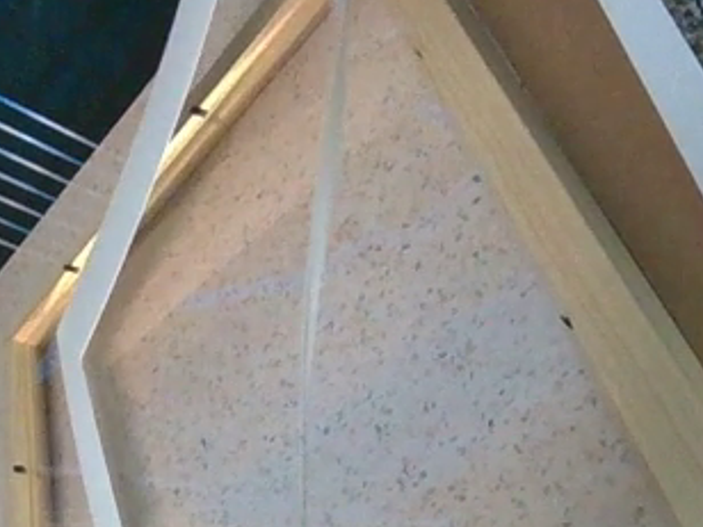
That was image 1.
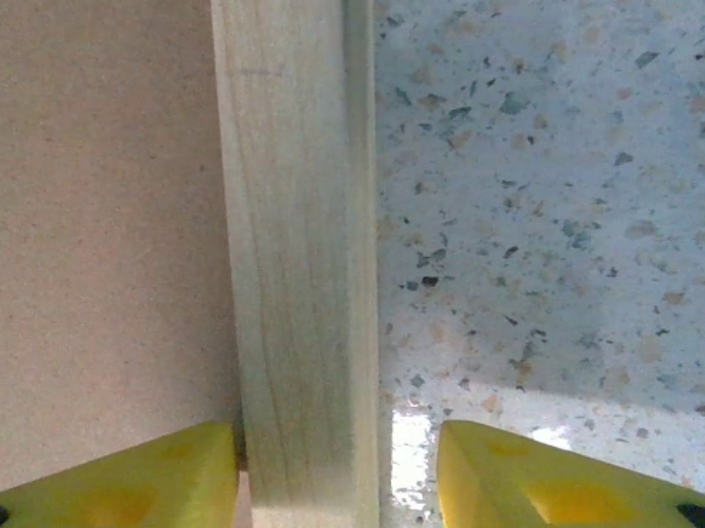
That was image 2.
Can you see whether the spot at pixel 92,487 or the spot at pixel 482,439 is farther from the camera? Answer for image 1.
The spot at pixel 92,487
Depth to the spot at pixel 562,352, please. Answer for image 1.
10.9 inches
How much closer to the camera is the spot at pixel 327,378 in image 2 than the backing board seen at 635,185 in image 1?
7.7 inches
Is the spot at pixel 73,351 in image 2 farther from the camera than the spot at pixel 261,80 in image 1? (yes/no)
No
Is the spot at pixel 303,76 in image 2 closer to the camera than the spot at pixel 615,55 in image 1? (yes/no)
Yes
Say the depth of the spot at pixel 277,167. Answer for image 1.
16.8 inches
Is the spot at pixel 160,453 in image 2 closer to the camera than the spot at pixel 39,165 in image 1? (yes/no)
Yes
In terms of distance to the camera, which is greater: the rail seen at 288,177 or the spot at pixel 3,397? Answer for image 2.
The spot at pixel 3,397
